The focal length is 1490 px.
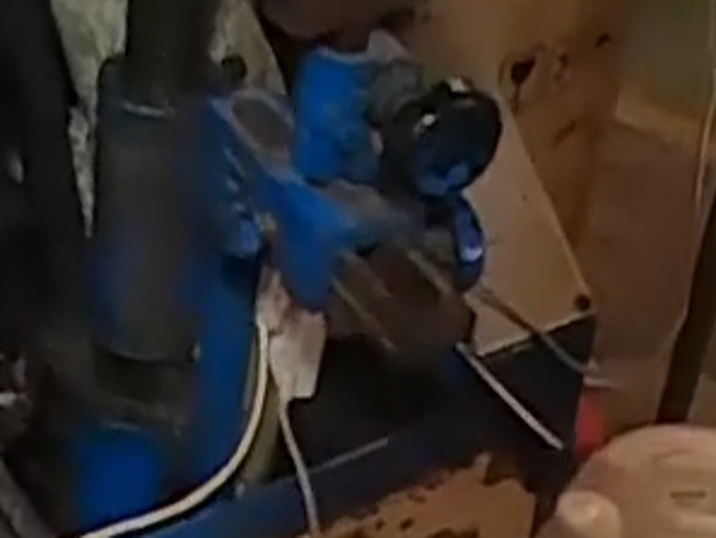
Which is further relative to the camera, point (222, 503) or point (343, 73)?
point (222, 503)

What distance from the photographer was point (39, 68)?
0.979 m

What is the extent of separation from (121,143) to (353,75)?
0.747 feet

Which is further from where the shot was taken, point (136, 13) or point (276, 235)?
point (136, 13)

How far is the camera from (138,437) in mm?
959

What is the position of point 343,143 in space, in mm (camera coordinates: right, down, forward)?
(-7, -57, 680)

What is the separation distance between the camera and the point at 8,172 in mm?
1057

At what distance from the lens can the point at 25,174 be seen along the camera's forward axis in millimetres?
1040

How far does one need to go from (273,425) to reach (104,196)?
0.189m

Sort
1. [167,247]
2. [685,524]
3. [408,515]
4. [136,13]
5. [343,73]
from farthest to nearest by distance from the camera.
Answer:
[685,524] → [408,515] → [167,247] → [136,13] → [343,73]

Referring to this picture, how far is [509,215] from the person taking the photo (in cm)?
106.7

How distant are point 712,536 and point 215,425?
646 mm

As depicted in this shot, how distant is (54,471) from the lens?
0.972 meters

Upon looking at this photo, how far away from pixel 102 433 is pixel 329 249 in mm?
331

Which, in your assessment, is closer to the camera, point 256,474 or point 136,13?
point 136,13

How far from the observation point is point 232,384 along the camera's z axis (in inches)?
36.30

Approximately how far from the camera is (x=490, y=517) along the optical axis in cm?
111.4

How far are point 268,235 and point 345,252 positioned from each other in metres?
0.038

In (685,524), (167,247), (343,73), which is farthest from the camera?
(685,524)

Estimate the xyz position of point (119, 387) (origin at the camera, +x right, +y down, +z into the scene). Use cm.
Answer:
(-15.9, 7.9, 98.7)

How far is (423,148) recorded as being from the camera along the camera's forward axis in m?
0.647

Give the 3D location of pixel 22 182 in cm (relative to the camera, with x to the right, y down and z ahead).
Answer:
(-23.5, -6.1, 104.2)

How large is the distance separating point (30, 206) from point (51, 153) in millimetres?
58
